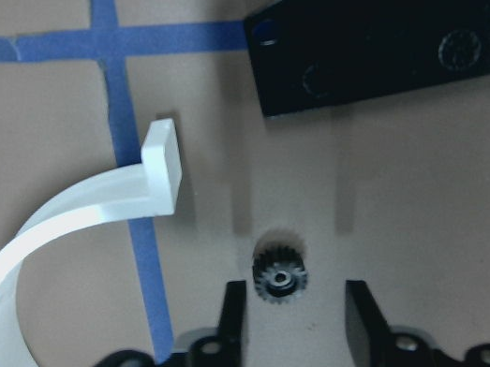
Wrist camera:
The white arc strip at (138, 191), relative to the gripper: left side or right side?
left
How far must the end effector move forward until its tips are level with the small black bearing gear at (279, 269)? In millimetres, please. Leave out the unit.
16
